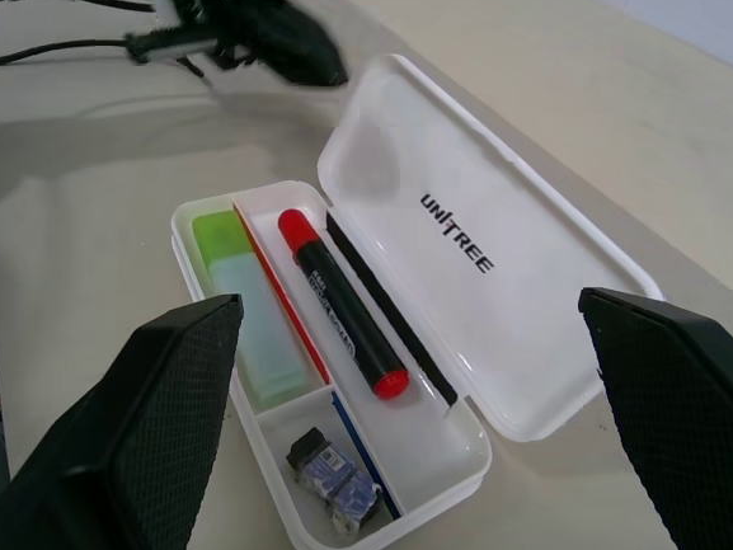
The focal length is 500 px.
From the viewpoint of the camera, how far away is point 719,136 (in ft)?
1.472

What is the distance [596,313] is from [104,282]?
25.5 cm

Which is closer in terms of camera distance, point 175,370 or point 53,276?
point 175,370

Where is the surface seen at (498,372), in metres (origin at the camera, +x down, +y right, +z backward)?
(0.046, 0.062, -0.234)

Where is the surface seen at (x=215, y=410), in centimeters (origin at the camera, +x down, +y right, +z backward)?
(2.3, -2.6, -8.6)

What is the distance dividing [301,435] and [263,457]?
2.2 cm

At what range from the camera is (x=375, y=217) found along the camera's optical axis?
0.288 meters

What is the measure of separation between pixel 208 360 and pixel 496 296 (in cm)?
17.3

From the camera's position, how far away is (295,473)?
0.699ft

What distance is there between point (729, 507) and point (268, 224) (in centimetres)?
27.7

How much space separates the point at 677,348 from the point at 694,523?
2.3cm

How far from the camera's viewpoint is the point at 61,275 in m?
0.270

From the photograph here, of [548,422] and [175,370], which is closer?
[175,370]

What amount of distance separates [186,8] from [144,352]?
0.824 feet

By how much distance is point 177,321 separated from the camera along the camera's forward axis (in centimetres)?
7.9

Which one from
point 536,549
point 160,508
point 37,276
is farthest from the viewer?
point 37,276

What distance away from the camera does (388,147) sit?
0.896 ft

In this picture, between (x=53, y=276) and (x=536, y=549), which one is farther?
(x=53, y=276)

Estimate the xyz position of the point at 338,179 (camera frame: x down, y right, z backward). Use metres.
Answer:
(-0.058, -0.017, -0.305)

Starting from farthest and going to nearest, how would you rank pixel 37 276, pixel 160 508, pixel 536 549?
pixel 37 276, pixel 536 549, pixel 160 508

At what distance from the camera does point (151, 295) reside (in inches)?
10.62

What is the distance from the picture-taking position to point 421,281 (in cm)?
26.6

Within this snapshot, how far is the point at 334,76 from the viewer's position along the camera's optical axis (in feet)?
0.890
